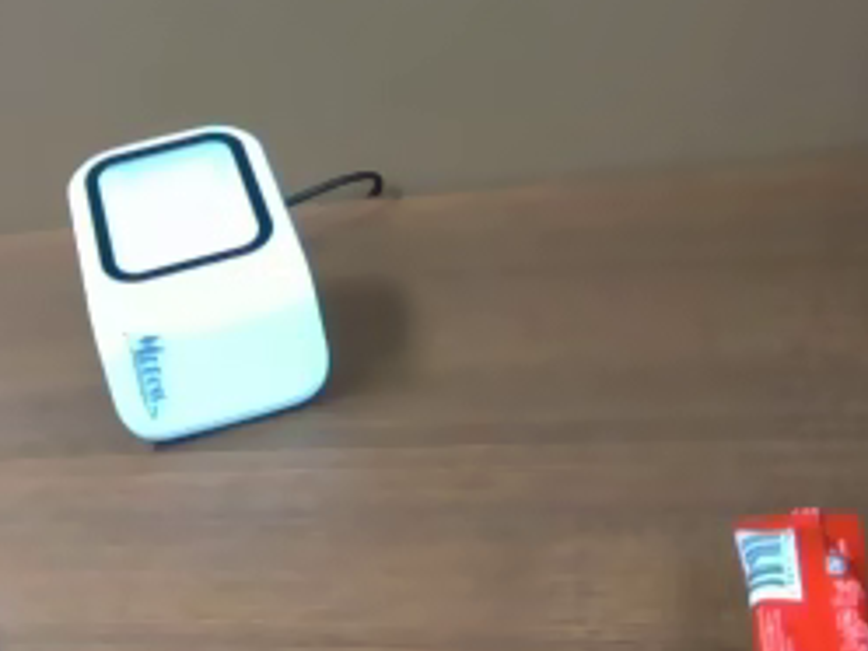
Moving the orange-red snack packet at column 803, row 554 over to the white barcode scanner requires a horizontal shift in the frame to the left.
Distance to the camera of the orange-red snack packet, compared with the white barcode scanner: closer.
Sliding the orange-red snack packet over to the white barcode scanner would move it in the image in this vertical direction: up.
